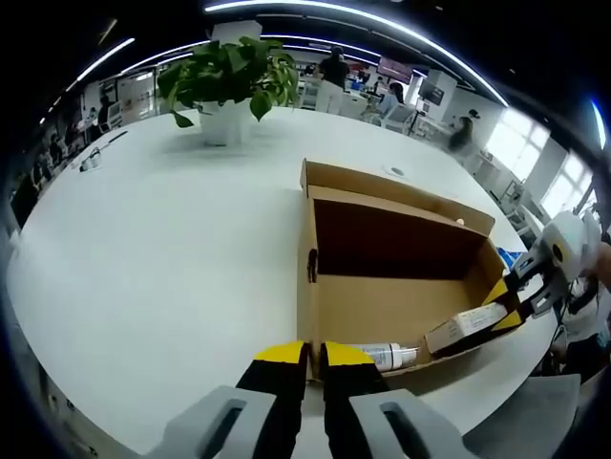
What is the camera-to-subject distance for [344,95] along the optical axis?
2.186 meters

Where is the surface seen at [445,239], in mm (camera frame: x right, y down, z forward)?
(167, -12, 220)

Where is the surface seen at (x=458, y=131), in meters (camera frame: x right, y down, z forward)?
(2.249, -1.835, 2.145)

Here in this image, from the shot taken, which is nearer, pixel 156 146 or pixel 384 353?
pixel 384 353

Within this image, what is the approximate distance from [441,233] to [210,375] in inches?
11.70

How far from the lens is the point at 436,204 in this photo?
0.356 meters

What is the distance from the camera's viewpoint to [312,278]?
0.440 feet

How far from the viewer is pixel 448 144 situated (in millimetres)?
2310

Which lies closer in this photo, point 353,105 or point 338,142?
point 338,142

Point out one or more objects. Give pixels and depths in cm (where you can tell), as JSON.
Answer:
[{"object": "round white table", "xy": [143, 258], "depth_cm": 19.9}, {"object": "open cardboard shoe box", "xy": [396, 196], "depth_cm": 33.7}, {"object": "potted green plant", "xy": [229, 81]}, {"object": "long white printed carton", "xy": [465, 323], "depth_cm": 15.5}, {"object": "white tube", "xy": [387, 356], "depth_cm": 16.0}]

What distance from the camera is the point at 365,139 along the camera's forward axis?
25.57 inches

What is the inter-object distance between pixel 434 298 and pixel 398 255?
81mm

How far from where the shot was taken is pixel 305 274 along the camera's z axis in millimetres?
149

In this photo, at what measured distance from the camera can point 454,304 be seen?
0.229 metres

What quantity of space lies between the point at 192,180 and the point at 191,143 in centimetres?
21.6

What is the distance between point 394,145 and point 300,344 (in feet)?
2.693

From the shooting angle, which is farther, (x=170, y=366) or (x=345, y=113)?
(x=345, y=113)

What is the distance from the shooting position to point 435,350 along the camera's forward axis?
173 mm
